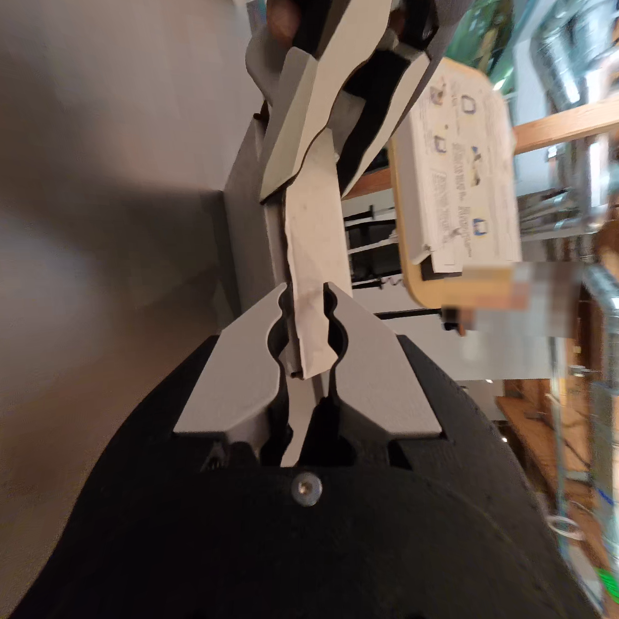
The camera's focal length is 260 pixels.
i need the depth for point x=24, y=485 It's roughly 0.098 m from the lens.
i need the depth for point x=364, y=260 It's roughly 2.167 m from the lens.
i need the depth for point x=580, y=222 It's roughly 2.354 m from the lens.
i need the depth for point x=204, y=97 It's roughly 0.228 m from the lens.
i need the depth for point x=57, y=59 It's roughly 0.125 m from the lens.
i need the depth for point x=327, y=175 It's roughly 0.161 m from the lens.
